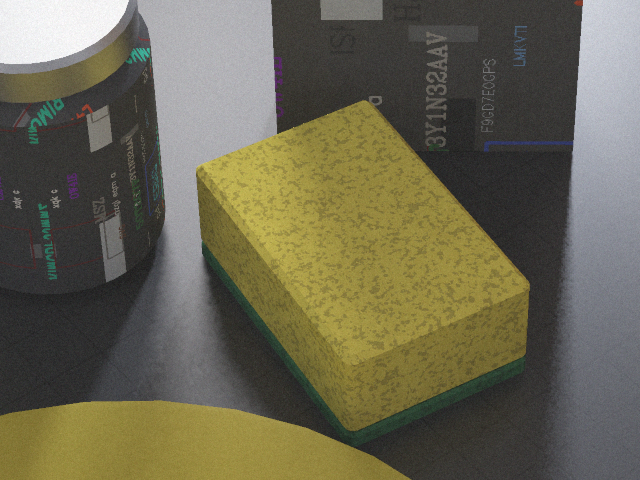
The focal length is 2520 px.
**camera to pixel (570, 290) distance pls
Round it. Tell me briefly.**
About 0.78 m.

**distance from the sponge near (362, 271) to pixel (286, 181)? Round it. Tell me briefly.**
They're about 0.04 m apart.

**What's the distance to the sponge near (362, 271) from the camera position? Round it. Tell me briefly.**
Somewhere near 0.74 m.

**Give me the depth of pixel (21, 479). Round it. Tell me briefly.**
I'd say 0.72 m.

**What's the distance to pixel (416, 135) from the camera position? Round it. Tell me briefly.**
Around 0.82 m.

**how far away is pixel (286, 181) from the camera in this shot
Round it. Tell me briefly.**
About 0.76 m.

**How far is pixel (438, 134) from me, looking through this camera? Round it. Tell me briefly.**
That's 0.82 m.

